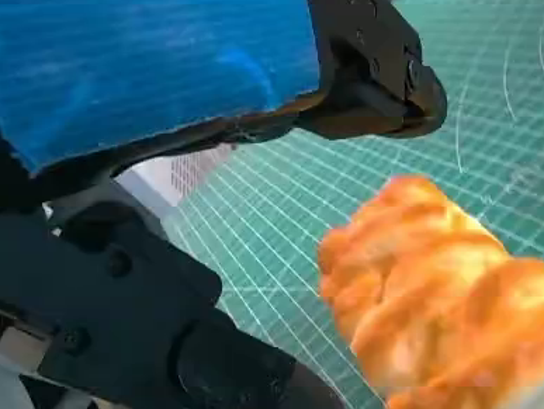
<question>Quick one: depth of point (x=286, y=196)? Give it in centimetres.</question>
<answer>35.0</answer>
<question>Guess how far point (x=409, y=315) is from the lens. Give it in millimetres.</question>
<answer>138</answer>
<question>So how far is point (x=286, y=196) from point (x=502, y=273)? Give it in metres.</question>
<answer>0.228</answer>
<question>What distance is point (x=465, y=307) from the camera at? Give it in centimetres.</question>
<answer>12.9</answer>
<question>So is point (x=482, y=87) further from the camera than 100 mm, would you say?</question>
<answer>yes</answer>
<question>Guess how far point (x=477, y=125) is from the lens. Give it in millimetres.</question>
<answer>272</answer>
